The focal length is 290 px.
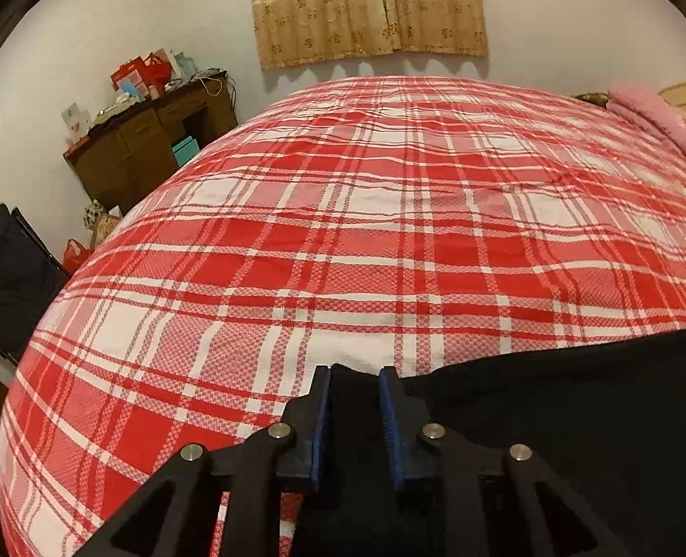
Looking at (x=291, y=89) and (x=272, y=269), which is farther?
(x=291, y=89)

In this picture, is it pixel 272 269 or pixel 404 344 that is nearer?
pixel 404 344

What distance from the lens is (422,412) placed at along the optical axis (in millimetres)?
81

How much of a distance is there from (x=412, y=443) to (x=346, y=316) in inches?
3.31

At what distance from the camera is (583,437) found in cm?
7.8

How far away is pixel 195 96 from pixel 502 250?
197.3 cm

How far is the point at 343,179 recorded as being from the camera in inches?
9.97

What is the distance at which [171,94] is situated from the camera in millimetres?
1224

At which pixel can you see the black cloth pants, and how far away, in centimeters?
(561,412), 8.9 centimeters

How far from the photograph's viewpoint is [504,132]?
33.9 cm

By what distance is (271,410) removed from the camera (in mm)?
112

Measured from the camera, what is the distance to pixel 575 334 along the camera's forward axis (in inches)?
4.68

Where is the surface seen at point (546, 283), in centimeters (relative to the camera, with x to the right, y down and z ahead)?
(12.2, 0.1, 14.5)

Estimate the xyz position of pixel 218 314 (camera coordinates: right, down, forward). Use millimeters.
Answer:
(-69, 19, 152)

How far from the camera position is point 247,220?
0.22 metres

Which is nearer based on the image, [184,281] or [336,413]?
[336,413]

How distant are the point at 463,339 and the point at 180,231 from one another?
0.729 feet
